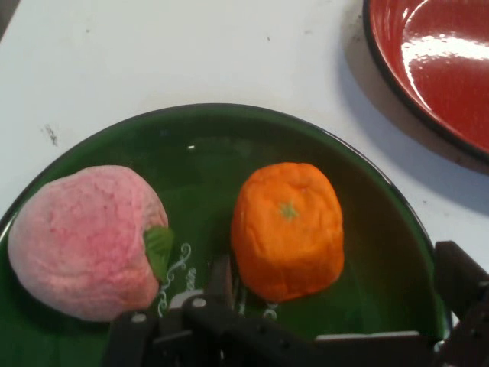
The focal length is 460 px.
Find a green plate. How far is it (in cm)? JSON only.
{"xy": [197, 152], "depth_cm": 27.4}
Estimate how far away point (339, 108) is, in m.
0.308
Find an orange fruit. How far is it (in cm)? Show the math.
Location: (287, 218)
Edge pixels: (270, 166), (304, 294)
Size in pixels = √((304 − 270)² + (294 − 166)²) = 132 px
True size ≈ 6.7 cm
Depth = focal length × true size / size in pixels = 460 × 6.7 / 132 = 23.3 cm
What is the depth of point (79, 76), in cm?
31.7
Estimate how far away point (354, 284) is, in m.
0.245
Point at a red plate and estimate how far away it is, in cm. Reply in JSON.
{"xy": [429, 45], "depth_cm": 33.1}
